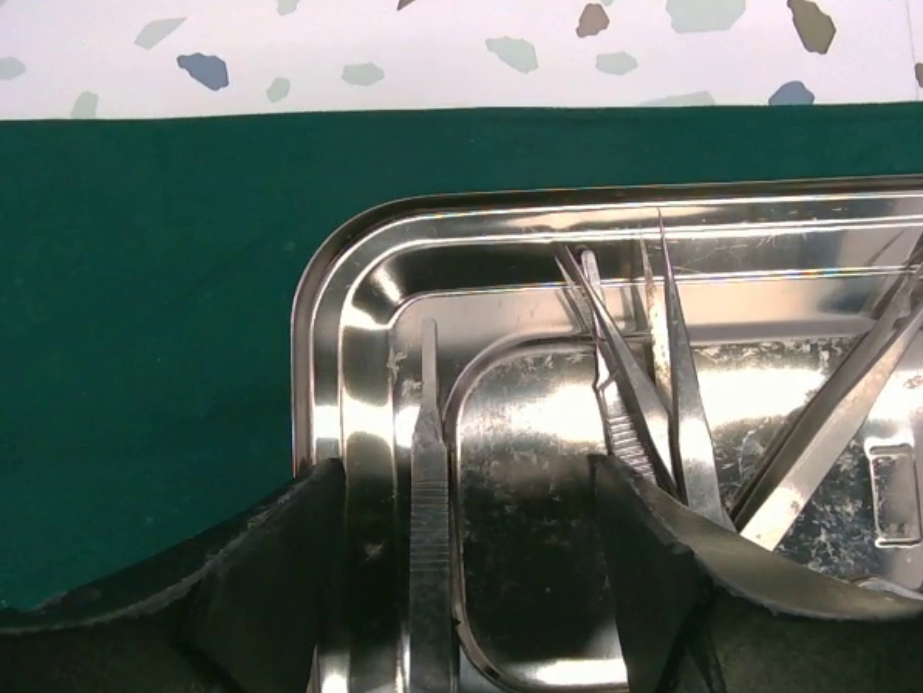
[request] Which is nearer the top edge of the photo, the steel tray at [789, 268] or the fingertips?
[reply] the steel tray at [789, 268]
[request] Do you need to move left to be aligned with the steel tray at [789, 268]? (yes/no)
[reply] no
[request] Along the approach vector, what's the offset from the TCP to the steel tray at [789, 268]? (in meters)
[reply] ~0.05 m
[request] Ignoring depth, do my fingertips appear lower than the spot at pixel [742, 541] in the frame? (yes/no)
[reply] no
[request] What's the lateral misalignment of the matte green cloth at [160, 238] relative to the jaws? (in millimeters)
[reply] 85 mm to the left
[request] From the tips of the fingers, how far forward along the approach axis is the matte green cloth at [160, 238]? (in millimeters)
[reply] ~54 mm
